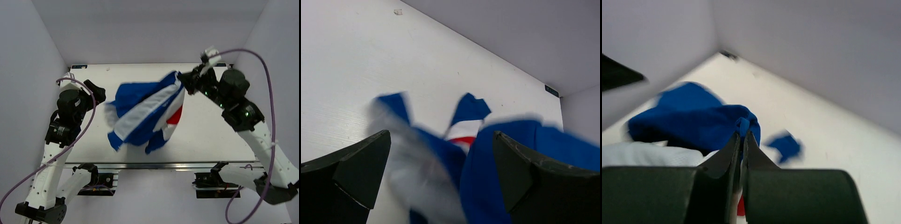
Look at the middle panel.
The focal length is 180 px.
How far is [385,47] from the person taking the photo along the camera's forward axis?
1.670 feet

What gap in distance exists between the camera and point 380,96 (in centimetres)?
46.0

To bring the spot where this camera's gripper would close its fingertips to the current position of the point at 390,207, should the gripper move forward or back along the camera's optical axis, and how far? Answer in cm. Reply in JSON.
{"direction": "forward", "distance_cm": 25.0}

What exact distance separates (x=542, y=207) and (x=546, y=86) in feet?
3.059

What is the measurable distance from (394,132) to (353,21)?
31.8 cm

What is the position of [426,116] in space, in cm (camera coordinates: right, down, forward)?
(-5.7, 0.7, 50.8)

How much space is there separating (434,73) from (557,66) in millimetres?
549

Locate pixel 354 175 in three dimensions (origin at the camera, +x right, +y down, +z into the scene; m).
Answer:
(-0.048, 0.032, 0.094)

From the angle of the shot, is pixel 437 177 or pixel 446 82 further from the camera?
pixel 446 82

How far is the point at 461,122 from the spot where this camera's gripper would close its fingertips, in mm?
416

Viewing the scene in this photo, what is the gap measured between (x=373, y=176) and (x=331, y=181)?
0.140ft

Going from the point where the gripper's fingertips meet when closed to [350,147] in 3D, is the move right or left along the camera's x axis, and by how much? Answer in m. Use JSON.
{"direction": "left", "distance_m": 0.050}

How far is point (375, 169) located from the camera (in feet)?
0.390

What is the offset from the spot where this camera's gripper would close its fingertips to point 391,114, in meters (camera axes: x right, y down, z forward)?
(-0.134, -0.015, 0.310)

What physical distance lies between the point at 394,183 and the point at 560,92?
910 mm

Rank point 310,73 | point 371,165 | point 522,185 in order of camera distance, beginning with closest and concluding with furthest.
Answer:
1. point 522,185
2. point 371,165
3. point 310,73

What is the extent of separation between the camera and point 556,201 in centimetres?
6.2

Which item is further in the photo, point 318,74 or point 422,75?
point 422,75

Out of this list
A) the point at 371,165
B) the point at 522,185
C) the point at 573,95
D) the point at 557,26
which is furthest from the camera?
the point at 573,95

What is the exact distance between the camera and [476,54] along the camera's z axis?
2.261 ft

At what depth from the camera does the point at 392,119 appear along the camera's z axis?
0.457 meters

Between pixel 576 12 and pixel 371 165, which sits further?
pixel 576 12

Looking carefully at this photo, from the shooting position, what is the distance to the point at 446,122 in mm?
536

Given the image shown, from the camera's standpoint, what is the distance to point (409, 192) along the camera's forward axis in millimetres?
429

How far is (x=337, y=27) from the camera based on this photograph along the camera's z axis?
0.459m

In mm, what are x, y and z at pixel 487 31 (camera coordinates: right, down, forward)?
(146, -299, 662)

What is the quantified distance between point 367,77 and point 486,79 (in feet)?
1.343
